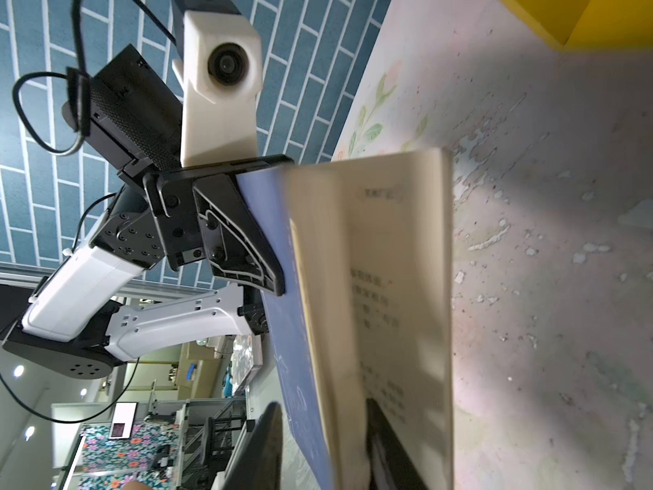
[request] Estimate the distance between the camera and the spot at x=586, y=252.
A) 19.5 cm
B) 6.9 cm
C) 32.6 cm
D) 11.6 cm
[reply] A
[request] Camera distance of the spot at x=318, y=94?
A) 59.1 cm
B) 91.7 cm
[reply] A
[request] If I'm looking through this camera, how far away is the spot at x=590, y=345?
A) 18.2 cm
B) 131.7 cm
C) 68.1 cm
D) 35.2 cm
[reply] A
